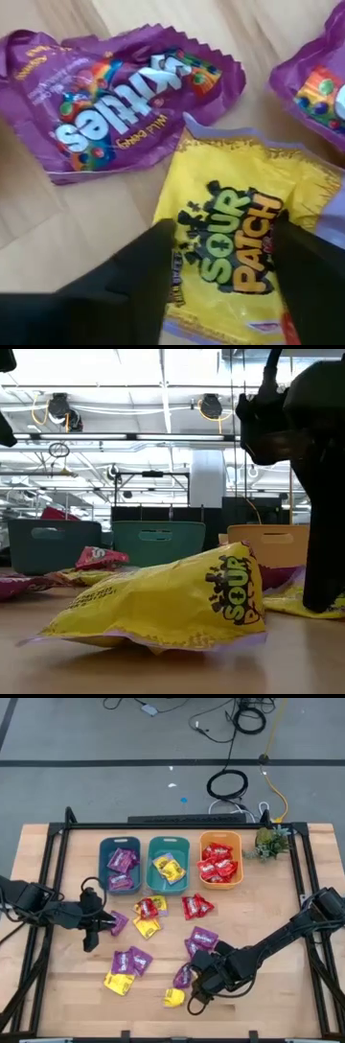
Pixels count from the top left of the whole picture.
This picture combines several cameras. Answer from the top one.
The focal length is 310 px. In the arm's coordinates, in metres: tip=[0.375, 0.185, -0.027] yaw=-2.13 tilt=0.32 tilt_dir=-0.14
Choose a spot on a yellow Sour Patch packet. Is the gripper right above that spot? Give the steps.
Yellow Sour Patch packet: at (237, 254)
Going straight down, the gripper lands at: (222, 227)
Offset right in the image ~ 0.005 m
Offset up in the image ~ -0.004 m
Image right, in the arm's axes = (cos(yaw), sin(yaw)) = (cos(-2.13), sin(-2.13)) = (-0.531, -0.848)
Image up, in the arm's axes = (-sin(yaw), cos(yaw)) = (0.848, -0.531)
Move = offset right * image right + offset up * image up = 0.005 * (-0.531, -0.848) + (-0.004) * (0.848, -0.531) = (-0.006, -0.002) m
Goal = tip + move = (0.375, 0.185) + (-0.006, -0.002) = (0.369, 0.183) m
Distance to move = sqrt((-0.006)**2 + (-0.002)**2) = 0.006 m
Lined up (within 0.02 m)? 0.006 < 0.02, so yes
